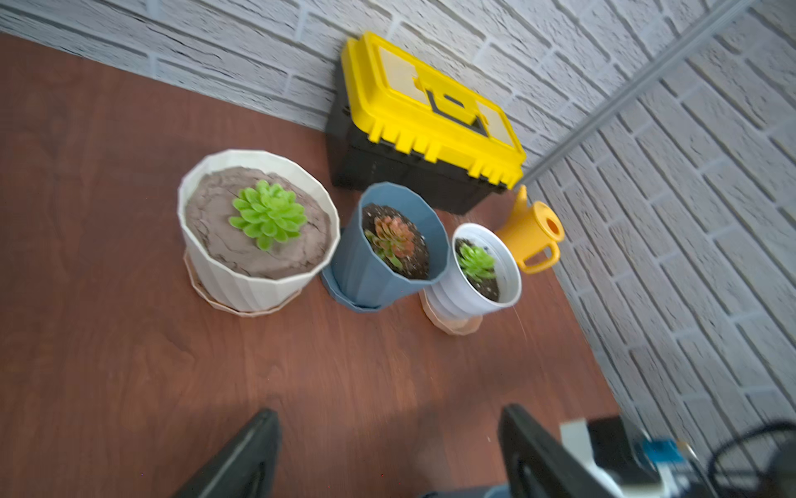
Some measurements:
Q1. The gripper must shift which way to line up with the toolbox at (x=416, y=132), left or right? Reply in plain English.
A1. For alignment with the toolbox at (x=416, y=132), the direction of travel is right.

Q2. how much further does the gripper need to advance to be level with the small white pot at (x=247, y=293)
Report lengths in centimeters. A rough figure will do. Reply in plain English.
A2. Measured along the approach axis, the fingertips are short of the small white pot at (x=247, y=293) by 15 centimeters.

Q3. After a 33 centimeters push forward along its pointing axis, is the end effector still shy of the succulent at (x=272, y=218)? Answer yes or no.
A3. No.

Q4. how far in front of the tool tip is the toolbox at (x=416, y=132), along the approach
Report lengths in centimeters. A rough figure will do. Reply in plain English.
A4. The approach-axis offset between the TCP and the toolbox at (x=416, y=132) is 40 centimeters.

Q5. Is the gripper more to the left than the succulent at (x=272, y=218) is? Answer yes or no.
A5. No.

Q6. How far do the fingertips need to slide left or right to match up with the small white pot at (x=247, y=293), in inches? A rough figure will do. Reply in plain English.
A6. The lateral move that lines the hand up with the small white pot at (x=247, y=293) is 5 inches to the left.

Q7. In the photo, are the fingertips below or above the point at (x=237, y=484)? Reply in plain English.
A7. The fingertips appear above the point at (x=237, y=484) in the photo.

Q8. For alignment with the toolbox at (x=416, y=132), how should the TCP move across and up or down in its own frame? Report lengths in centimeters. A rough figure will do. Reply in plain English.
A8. In the gripper's own frame, pointing the fingers straight at the toolbox at (x=416, y=132) calls for a shift of 4 centimeters to the right and 5 centimeters up.

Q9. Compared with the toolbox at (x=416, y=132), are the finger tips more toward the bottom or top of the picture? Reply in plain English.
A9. The finger tips are nearer the bottom of the picture than the toolbox at (x=416, y=132).

